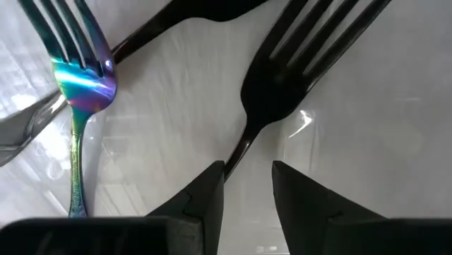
I need the offset from my fingertips to the iridescent blue fork at [80, 92] along my own left/right, up/down and forward/back axes. (in millimetres) Roughly is fine. Answer in a sentence. In the tool frame, the iridescent blue fork at [80, 92] is offset from the fingertips by 64 mm left, 40 mm up and 13 mm back.
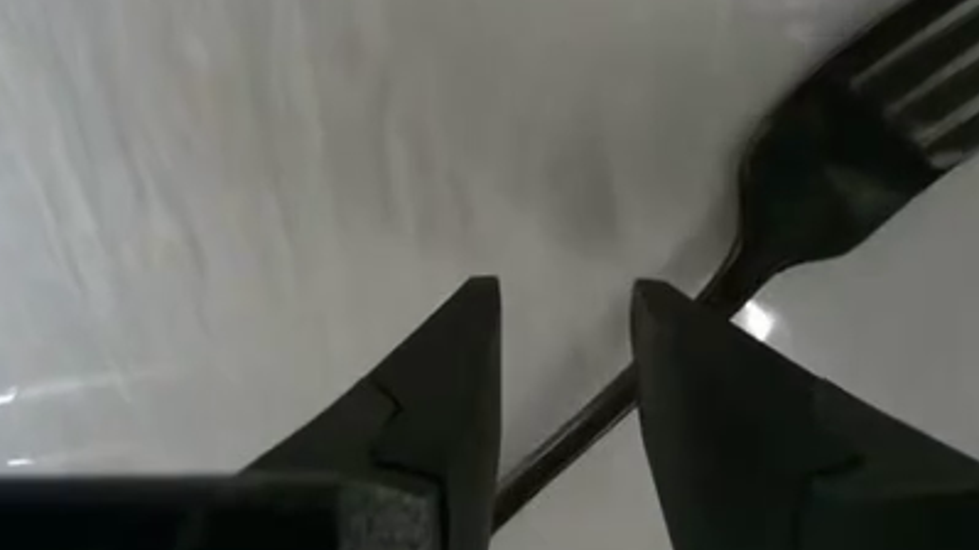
I need the offset from my fingertips to the dark fork at [933, 67] along my own left/right, up/down and forward/back axes. (in millimetres) Roughly is fine. Answer in a sentence. In the tool frame, the dark fork at [933, 67] is offset from the fingertips by 48 mm right, 32 mm up and 8 mm forward.
